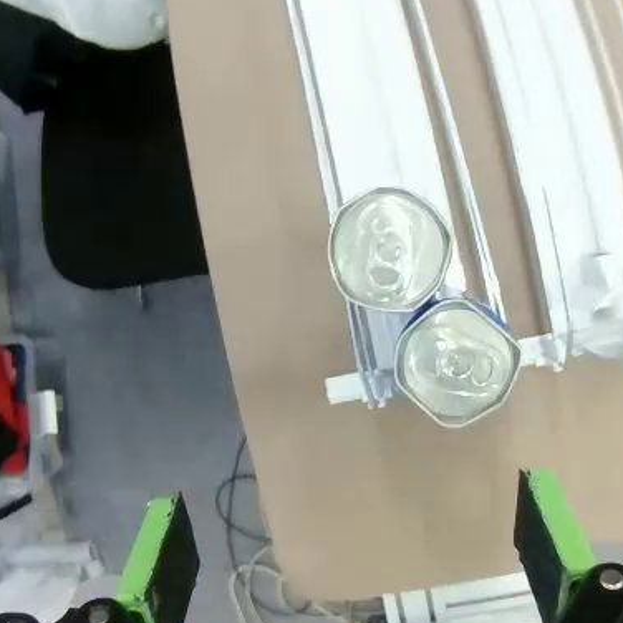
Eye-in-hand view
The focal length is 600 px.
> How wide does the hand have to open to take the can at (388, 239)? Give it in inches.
~2.0 in
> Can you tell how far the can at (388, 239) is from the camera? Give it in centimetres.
~24.4 cm
